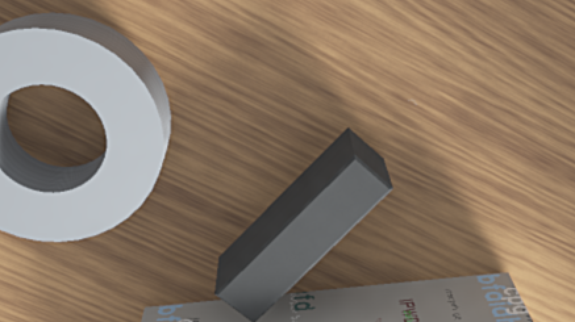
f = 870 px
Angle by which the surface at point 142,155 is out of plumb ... 90°
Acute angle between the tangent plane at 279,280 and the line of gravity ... 90°
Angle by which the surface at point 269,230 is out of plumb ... 1°
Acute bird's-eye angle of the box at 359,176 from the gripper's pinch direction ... 46°
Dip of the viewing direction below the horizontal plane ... 68°
